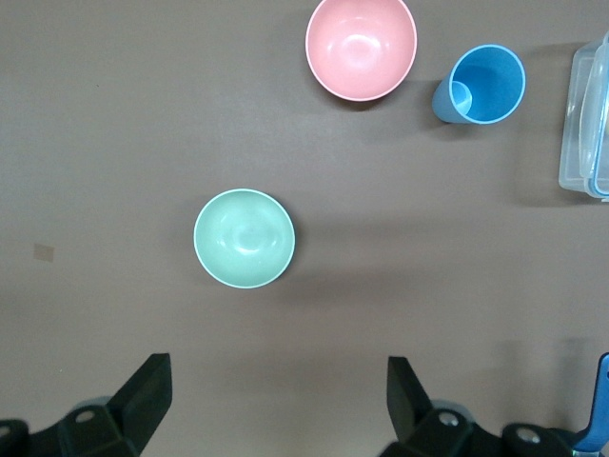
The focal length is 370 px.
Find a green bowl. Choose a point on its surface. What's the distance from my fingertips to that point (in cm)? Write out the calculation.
Where the fingertips would meet: pixel (282, 364), depth ~ 16.4 cm
Green bowl: pixel (244, 230), depth ~ 53.2 cm
Forward = object depth - fingertip depth = 53.2 - 16.4 = 36.8 cm
Right of the fingertips ~ -8.0 cm
Down from the fingertips ~ -5.9 cm
Distance = sqrt(forward**2 + right**2 + down**2) = sqrt(36.8**2 + (-8.0)**2 + (-5.9)**2) = 38.1 cm
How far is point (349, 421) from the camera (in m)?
0.585
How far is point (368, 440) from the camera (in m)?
0.590
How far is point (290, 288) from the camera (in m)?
0.552
